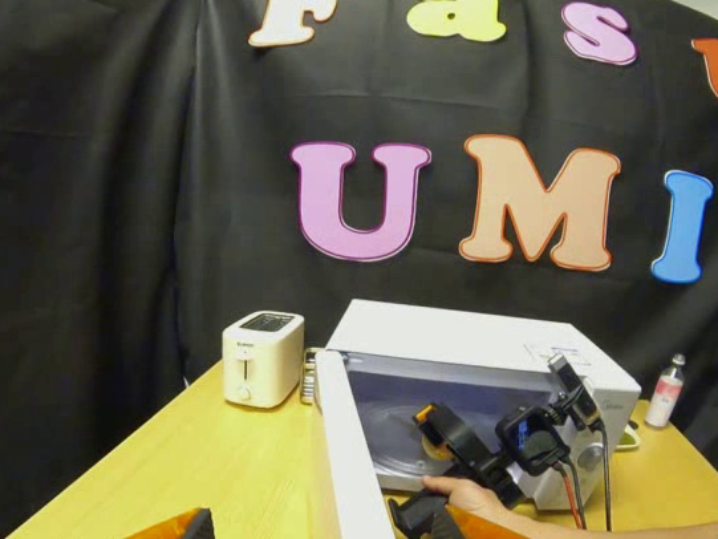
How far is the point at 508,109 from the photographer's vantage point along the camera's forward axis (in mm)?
818

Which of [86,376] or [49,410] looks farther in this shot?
[86,376]

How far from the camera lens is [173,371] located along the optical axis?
3.091 ft

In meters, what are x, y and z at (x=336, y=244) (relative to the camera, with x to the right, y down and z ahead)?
(-0.048, -0.062, 0.921)

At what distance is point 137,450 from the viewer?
530 millimetres

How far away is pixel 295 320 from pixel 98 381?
0.427 meters

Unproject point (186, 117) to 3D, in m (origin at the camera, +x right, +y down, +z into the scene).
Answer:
(-0.393, -0.422, 0.887)

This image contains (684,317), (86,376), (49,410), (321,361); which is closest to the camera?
(321,361)

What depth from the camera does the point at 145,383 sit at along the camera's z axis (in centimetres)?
85.3

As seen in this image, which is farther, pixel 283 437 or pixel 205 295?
pixel 205 295

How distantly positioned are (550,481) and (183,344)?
865mm

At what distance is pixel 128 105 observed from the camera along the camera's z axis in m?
0.737

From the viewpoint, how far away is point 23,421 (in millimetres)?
511

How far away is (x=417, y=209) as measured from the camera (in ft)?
2.854

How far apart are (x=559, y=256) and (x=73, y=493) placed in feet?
3.215

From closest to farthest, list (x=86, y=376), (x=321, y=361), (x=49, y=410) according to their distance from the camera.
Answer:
(x=321, y=361) → (x=49, y=410) → (x=86, y=376)

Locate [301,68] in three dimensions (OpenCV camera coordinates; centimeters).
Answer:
(-12.0, -53.5, 87.7)

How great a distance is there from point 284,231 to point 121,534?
74.9cm

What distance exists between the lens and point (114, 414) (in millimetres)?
745

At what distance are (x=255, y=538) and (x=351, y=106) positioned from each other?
2.984 ft

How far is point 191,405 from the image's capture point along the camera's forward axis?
2.286 ft

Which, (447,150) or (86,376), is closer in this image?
(86,376)

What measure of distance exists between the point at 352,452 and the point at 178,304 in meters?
0.789
